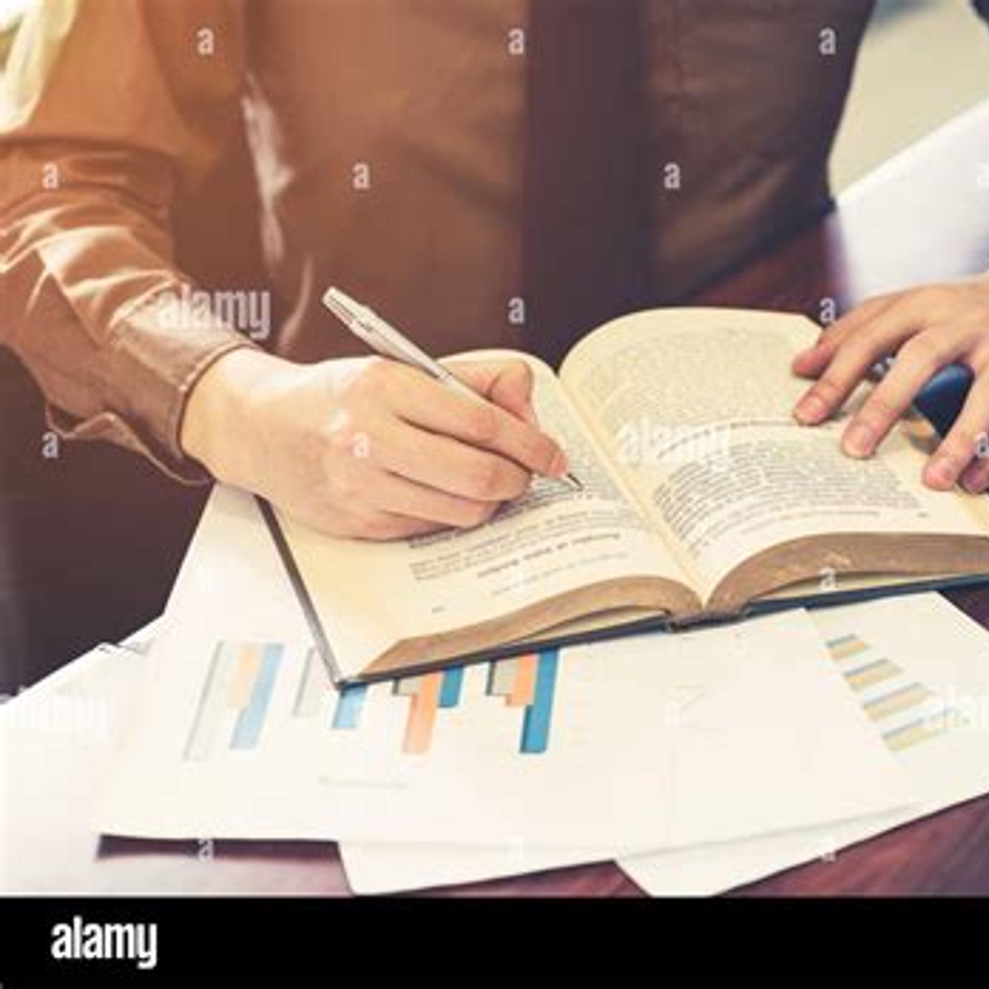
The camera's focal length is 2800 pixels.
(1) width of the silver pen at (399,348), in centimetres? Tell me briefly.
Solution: I'd put it at 1.1 centimetres.
